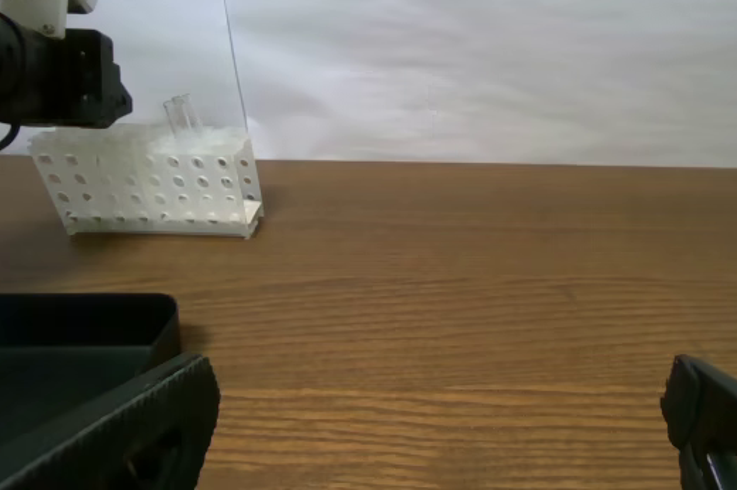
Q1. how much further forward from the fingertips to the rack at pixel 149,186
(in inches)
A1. I'd say 12.8 inches.

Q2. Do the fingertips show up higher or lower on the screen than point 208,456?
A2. In the image, the fingertips appear higher than point 208,456.

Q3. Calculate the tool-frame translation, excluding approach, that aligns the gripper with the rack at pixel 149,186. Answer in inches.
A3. Go 10.9 inches left and 3.4 inches down.

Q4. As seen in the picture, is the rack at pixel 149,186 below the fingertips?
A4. No.

